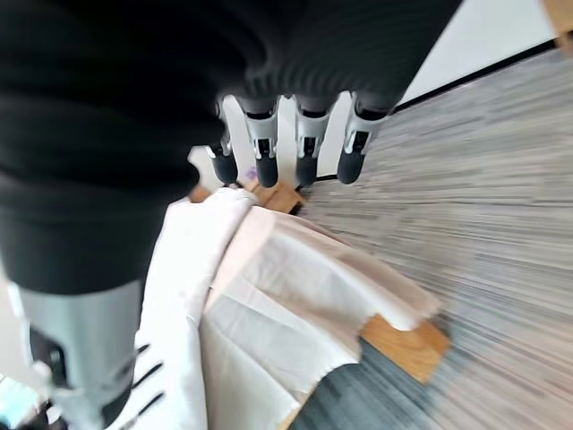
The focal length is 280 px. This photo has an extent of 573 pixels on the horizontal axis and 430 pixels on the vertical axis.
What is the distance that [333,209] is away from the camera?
1.462 m

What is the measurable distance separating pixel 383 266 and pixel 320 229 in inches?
6.20

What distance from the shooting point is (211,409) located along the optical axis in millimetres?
512

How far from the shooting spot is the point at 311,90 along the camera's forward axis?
0.080 m

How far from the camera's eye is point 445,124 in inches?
48.35

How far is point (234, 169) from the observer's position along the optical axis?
0.163m

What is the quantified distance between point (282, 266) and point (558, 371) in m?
0.554

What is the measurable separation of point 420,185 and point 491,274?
0.480 m

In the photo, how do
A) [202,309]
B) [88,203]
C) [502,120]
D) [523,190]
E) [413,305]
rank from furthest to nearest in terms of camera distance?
1. [502,120]
2. [523,190]
3. [413,305]
4. [202,309]
5. [88,203]

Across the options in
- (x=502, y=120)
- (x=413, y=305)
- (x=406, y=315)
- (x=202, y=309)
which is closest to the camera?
(x=202, y=309)

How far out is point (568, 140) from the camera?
0.785 meters

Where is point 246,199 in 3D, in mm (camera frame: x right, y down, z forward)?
(-69, -77, 745)

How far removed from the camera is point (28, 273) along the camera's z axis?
6.5 centimetres

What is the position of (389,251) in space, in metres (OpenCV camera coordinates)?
(0.421, 0.081, 1.015)

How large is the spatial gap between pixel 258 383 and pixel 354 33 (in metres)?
0.588

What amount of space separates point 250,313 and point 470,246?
67.7 cm

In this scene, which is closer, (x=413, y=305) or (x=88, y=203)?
(x=88, y=203)

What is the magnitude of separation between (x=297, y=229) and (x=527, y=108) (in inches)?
39.02

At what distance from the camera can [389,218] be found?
1.123m

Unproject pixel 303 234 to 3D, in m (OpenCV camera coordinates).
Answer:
(0.062, 0.012, 0.571)

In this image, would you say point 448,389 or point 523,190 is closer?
point 448,389

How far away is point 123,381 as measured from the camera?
0.324 feet
